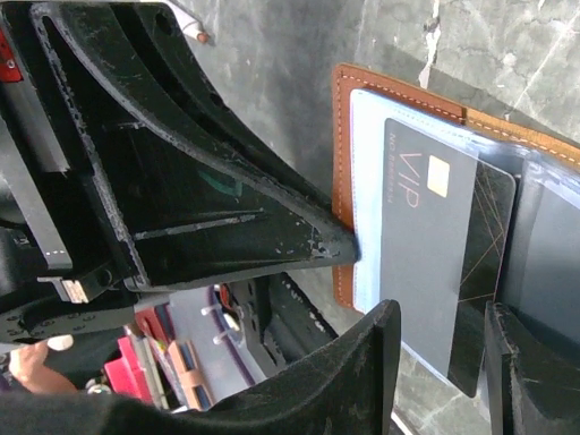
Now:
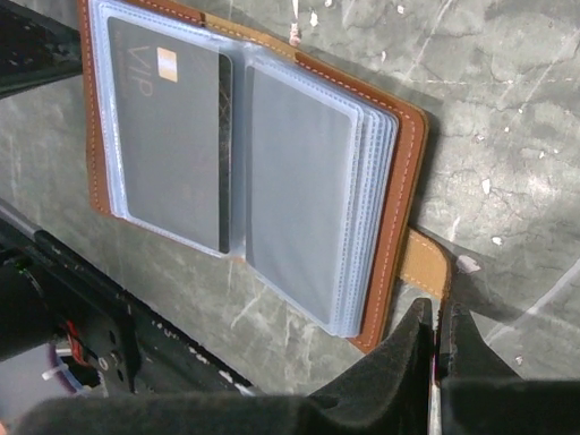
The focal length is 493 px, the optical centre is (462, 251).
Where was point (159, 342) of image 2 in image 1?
[286, 302]
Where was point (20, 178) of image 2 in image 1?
hidden
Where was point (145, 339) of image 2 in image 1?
[276, 297]
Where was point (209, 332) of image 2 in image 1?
[328, 301]
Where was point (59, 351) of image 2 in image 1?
[214, 292]
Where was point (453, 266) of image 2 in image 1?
out of view
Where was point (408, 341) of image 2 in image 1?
on the gripper
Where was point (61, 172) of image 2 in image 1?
hidden
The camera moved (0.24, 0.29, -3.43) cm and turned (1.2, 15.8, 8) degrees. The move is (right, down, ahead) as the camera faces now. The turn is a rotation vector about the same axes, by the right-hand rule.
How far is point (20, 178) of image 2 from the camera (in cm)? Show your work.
In image 1: hidden, so can't triangulate
Depth ~ 33.7 cm
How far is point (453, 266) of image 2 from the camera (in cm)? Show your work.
In image 1: out of view, so can't triangulate
Depth ~ 17.1 cm
